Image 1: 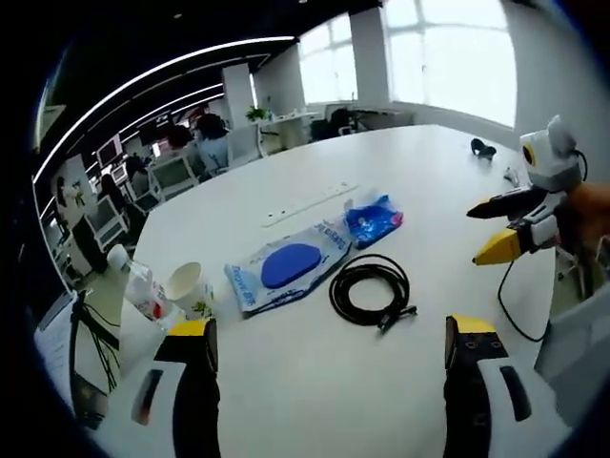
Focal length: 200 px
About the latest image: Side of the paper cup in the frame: left.
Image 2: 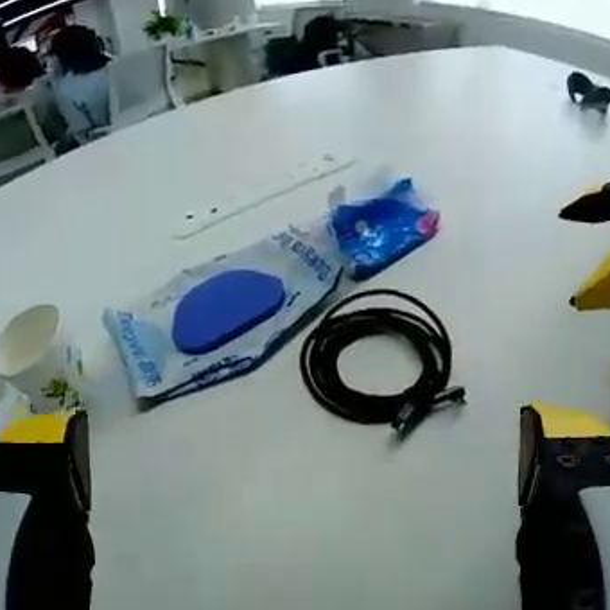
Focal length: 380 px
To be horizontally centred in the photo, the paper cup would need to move right.
